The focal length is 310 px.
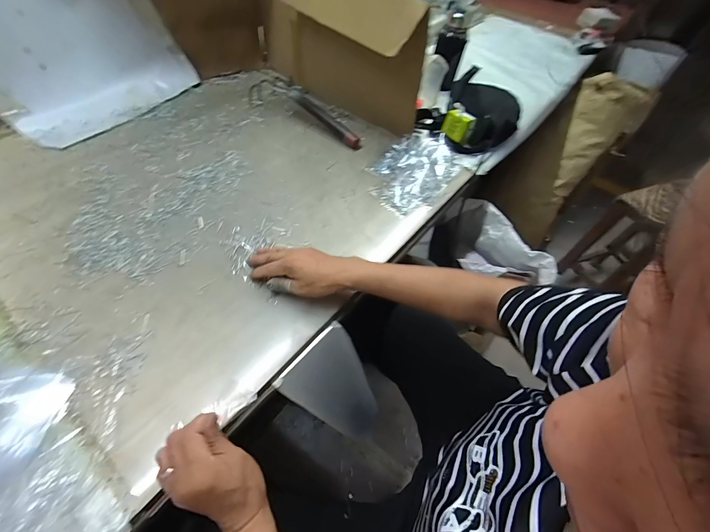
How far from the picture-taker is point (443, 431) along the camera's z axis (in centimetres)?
56.4

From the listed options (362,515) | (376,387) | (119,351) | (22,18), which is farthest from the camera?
(376,387)

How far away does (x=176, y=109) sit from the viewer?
738mm

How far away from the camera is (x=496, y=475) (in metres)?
0.284

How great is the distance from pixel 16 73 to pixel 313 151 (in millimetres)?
622

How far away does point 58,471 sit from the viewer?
32.1cm

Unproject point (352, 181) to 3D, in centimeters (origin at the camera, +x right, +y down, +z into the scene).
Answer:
(-0.5, -16.9, 62.2)

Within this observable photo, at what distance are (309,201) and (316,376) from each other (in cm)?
31.9

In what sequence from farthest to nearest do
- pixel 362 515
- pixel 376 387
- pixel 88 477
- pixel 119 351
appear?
pixel 376 387 > pixel 362 515 > pixel 119 351 > pixel 88 477

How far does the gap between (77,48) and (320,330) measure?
81.5 cm

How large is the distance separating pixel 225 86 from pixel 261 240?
57.9 centimetres

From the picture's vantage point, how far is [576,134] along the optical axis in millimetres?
1352

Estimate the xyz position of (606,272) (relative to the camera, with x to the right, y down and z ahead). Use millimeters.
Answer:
(1293, 32, 1589)

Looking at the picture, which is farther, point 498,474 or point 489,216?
point 489,216

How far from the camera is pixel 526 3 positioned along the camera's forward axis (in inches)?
74.41

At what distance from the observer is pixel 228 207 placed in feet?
1.841

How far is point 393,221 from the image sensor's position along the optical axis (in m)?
0.574

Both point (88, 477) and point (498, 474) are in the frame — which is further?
point (88, 477)

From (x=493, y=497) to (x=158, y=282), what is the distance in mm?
488

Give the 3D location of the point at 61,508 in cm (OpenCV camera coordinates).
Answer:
(-28.7, 23.7, 30.3)

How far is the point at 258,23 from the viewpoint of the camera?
0.835 m

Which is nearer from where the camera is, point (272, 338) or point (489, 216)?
point (272, 338)

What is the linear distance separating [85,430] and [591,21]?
228.8 centimetres
